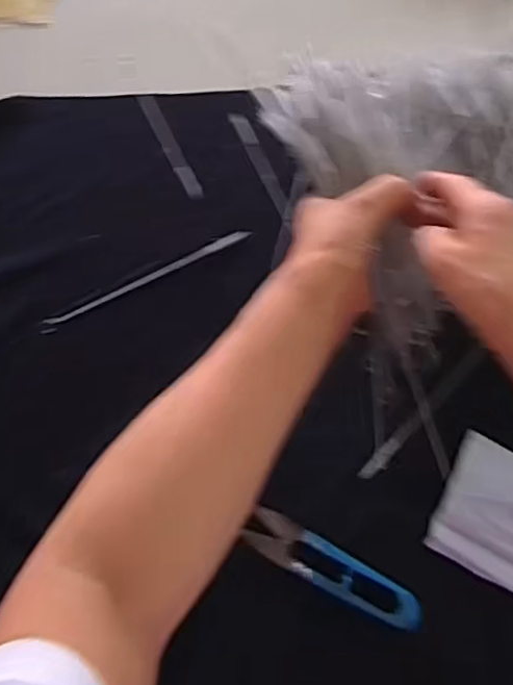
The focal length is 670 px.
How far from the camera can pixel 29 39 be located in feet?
1.850

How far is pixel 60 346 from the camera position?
1.696 feet

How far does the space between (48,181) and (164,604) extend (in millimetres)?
346

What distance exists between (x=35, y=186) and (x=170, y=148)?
11.8 cm

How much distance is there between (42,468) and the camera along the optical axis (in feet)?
1.691

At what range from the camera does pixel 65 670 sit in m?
0.287

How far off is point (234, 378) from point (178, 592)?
104 mm

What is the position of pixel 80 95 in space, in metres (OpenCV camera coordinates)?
(-0.157, -0.220, 0.553)

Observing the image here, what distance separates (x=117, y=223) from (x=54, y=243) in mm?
53

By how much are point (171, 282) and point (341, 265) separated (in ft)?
0.557

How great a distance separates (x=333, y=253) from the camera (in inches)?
16.05

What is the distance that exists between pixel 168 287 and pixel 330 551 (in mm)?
216

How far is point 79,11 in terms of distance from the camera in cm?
57.5

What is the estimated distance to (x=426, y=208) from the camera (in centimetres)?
45.1

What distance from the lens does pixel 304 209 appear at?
0.451 m

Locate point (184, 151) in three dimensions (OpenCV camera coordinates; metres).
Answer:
(-0.062, -0.164, 0.545)

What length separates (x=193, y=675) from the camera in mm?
522

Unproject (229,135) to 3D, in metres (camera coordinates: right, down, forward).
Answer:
(-0.024, -0.177, 0.545)
